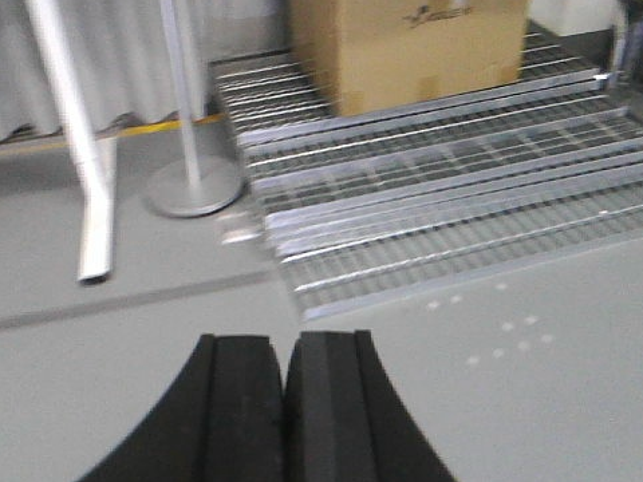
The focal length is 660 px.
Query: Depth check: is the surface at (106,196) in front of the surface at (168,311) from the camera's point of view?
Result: no
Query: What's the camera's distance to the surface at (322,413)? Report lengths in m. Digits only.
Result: 0.11
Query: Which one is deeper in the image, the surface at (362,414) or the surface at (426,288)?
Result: surface at (426,288)
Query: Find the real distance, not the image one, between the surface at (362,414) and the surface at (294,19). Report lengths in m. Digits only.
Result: 1.86
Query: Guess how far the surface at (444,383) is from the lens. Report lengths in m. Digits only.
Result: 1.25
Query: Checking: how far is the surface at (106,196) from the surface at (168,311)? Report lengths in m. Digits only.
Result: 0.46
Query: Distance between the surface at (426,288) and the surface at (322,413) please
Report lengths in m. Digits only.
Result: 1.36
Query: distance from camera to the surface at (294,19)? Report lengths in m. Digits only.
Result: 1.85
